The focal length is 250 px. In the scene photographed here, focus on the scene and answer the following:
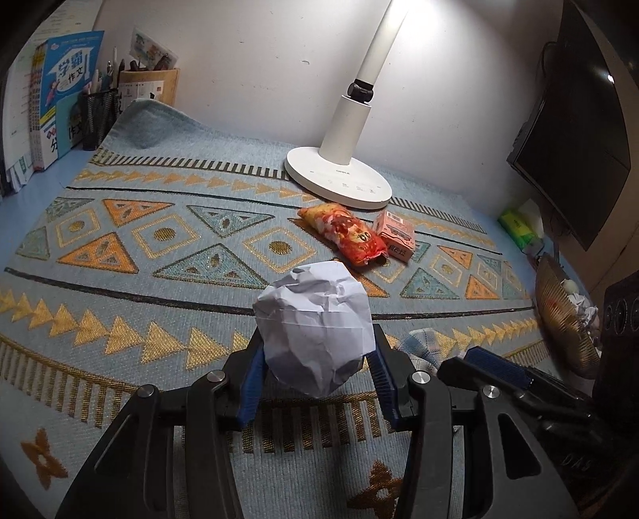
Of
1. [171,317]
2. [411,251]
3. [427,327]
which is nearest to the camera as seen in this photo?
[171,317]

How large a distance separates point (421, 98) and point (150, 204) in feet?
1.458

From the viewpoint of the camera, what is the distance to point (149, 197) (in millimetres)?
195

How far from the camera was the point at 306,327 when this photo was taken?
0.088m

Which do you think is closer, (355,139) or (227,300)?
(227,300)

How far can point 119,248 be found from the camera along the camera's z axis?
0.473 ft

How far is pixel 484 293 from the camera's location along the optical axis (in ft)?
0.858

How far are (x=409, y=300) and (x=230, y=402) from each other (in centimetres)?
17.9

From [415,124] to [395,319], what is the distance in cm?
37.4

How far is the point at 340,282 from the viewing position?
0.100 meters

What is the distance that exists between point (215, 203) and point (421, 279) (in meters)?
0.219

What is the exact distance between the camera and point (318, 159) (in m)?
0.334

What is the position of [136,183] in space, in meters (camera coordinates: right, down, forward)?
(-0.200, -0.085, 0.203)

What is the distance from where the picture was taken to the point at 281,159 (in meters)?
0.337

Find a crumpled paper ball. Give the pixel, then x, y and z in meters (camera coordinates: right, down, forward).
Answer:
(315, 327), at (-0.002, 0.025, 0.088)

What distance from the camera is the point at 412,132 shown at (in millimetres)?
389

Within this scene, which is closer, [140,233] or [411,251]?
[140,233]

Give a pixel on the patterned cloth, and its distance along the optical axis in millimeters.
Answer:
[159, 248], 159 millimeters

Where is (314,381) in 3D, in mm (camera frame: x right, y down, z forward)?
(-2, 47, 85)
